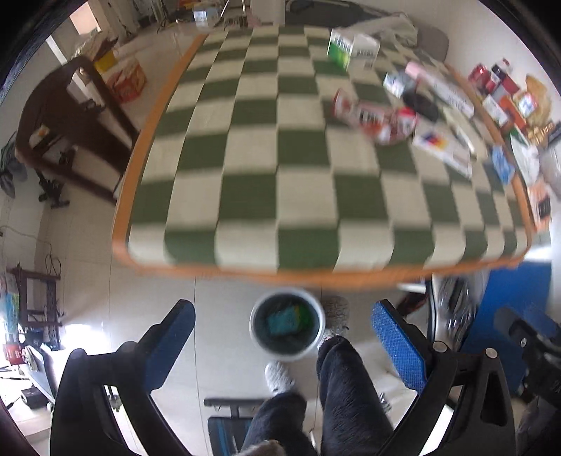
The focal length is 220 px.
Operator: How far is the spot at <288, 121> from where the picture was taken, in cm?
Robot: 29.5
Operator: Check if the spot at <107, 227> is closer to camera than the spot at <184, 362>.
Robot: no
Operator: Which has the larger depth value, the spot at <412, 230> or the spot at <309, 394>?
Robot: spot at <309, 394>
